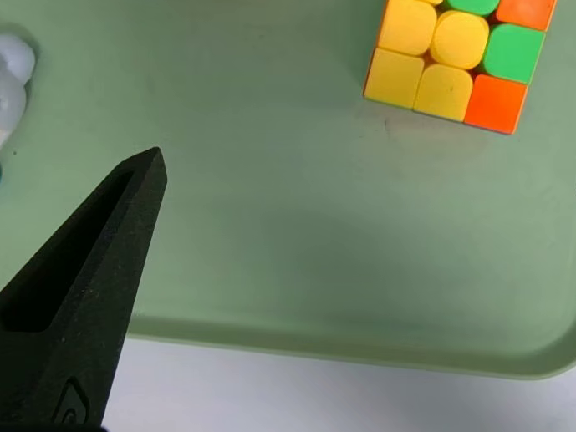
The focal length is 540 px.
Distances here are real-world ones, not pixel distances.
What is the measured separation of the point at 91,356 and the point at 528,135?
0.213 metres

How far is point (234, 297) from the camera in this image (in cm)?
27.8

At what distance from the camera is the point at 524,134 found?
23.6cm

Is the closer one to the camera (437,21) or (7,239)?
(437,21)

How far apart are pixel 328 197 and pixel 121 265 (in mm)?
169

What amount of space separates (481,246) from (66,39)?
21.8cm

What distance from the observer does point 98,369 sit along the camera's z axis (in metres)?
0.087

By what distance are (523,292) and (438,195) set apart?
63mm

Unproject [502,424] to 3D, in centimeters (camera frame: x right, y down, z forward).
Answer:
(11.0, 10.7, 27.5)

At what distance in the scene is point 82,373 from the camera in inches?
3.17

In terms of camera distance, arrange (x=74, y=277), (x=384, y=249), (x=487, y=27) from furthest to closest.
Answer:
1. (x=384, y=249)
2. (x=487, y=27)
3. (x=74, y=277)

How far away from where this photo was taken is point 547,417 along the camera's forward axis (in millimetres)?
270

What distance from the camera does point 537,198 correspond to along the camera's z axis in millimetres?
242

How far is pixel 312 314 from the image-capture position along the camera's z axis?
27.4 cm

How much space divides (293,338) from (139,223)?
0.184 m

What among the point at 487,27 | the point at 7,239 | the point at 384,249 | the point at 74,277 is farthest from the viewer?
the point at 7,239

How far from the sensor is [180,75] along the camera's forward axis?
25.4 cm

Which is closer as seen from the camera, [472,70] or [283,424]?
[472,70]

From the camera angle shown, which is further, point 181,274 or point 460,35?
point 181,274

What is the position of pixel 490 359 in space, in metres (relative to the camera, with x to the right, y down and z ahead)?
(0.100, 0.071, 0.264)

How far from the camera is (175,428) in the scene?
0.305 m

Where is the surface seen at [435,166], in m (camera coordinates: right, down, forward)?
(0.069, -0.023, 0.246)
